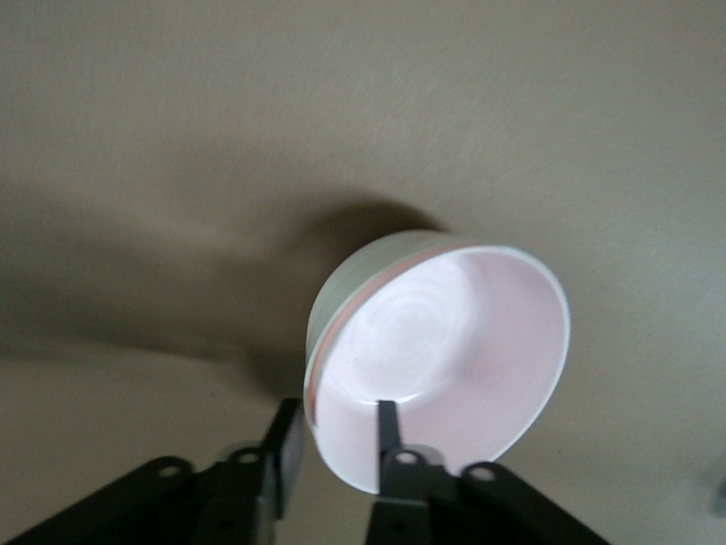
Prompt: Tell me how far into the scene point [385, 409] sits, measured from the camera.
Response: Depth: 15.2 cm.

Prompt: Which object, point [415, 455] or the white bowl near [353, 285], has more distance to the camera?
Response: Farther: the white bowl near [353, 285]

Prompt: Quick check: how far is point [182, 139] from the white bowl near [353, 285]?
Response: The distance is about 8.0 cm.

Prompt: What distance is point [182, 139] from the camera at?
Response: The depth is 15.5 cm.

Prompt: Find the distance between point [393, 418] and the camera.
Response: Roughly 14.7 cm from the viewpoint.

